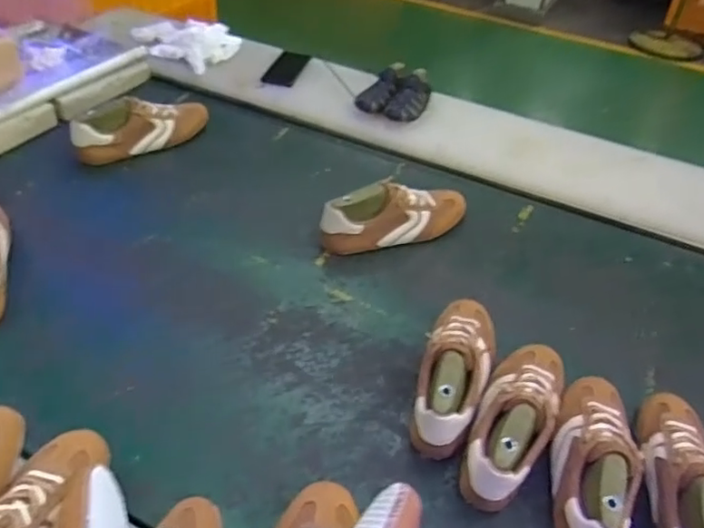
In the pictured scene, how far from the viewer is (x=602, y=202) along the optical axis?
1210 millimetres

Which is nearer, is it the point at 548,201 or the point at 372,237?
the point at 372,237

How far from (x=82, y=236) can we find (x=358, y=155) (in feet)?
1.831

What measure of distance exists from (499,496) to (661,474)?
20.5cm

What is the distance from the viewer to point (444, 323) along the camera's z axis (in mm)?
844

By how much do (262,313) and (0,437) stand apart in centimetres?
38.6

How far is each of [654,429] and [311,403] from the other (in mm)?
432

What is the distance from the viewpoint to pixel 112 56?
1400 millimetres

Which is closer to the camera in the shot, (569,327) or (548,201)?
(569,327)

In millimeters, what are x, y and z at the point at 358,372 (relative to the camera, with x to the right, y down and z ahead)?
(9, 149, 829)

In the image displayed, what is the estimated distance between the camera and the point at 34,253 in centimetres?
95.7

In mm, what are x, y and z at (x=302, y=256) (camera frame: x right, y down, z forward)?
(-83, -13, 1016)

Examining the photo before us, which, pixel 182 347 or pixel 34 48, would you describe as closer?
pixel 182 347

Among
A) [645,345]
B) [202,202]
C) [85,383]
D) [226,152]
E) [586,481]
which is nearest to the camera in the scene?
[586,481]

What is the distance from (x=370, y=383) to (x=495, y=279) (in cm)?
32.1

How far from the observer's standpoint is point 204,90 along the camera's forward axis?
1.421m

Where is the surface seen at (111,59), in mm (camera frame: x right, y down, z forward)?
(-556, -473, 1392)

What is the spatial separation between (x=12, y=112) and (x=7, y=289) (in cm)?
45.5

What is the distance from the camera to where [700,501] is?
0.643 meters

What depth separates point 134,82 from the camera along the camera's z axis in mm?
1419

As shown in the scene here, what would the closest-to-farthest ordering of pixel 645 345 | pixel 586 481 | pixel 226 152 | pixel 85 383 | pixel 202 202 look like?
pixel 586 481
pixel 85 383
pixel 645 345
pixel 202 202
pixel 226 152

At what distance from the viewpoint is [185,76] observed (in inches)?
56.30

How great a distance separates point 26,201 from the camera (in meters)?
1.043
